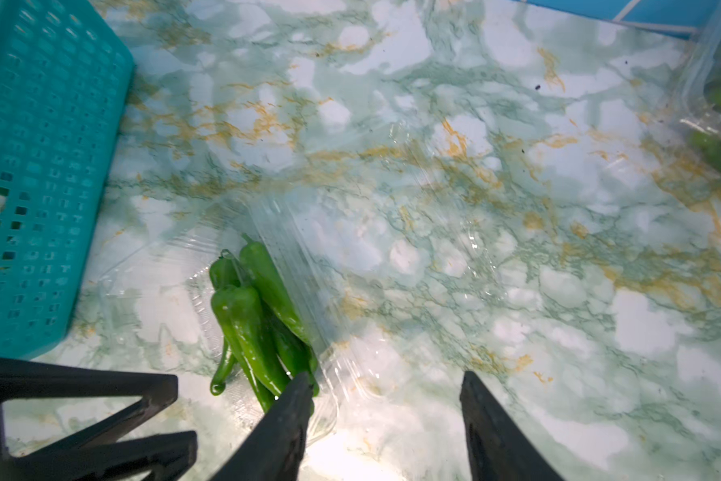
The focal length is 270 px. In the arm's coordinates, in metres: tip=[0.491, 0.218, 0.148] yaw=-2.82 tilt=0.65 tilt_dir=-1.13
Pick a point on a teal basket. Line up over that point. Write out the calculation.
Teal basket: at (53, 62)
Going straight down, the gripper lands at: (390, 331)
Gap right in the image ~ -0.258 m
Gap up in the image ~ 0.187 m
Image right, in the arm's axes = (cos(yaw), sin(yaw)) = (cos(-2.82), sin(-2.82)) = (-0.949, -0.316)
Image up, in the arm's axes = (-sin(yaw), cos(yaw)) = (0.316, -0.949)
Move = gap right * image right + gap up * image up = -0.258 * (-0.949, -0.316) + 0.187 * (0.316, -0.949) = (0.304, -0.096) m
Goal = tip + move = (0.491, 0.218) + (0.304, -0.096) = (0.795, 0.122) m
Distance to move = sqrt(0.304**2 + (-0.096)**2) = 0.319 m
Lined up before the move (within 0.02 m)? 0.319 >= 0.02, so no
